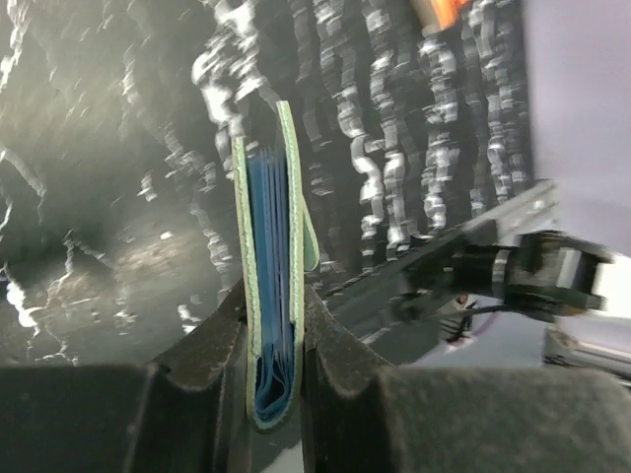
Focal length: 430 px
Say how far the spot at pixel 498,248 is from the card holder located at 272,211. Measure in inches. Answer in JSON.
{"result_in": 17.3}

In this picture, how far from the camera is the spot at pixel 140,126 (inches)? Answer in JSON.
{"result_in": 11.0}

What depth does the camera see the spot at pixel 132,348 at (inches)? Answer in JSON.
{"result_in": 11.2}

Kindly provide the distance between the spot at pixel 578,175 and the spot at pixel 395,244. Measure in inches. Answer in JSON.
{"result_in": 15.5}

Let me know the depth of the spot at pixel 497,116. Measure in inches. Answer in JSON.
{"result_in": 23.4}

